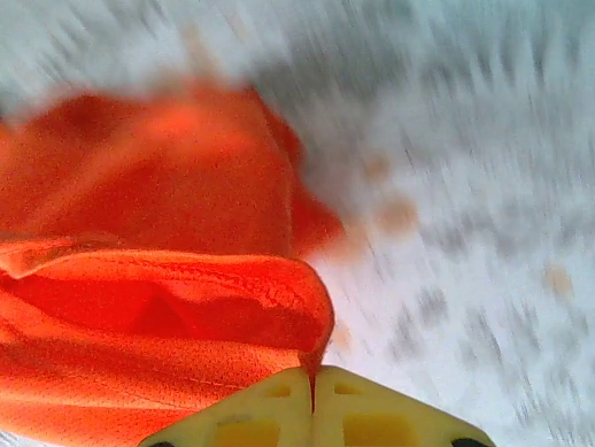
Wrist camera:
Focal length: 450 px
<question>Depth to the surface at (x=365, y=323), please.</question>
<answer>29.5 cm</answer>
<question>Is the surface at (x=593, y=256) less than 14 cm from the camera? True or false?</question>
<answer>False</answer>
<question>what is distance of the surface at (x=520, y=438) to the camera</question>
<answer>25.0 cm</answer>
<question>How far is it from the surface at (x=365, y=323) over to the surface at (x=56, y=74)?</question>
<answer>40.2 cm</answer>
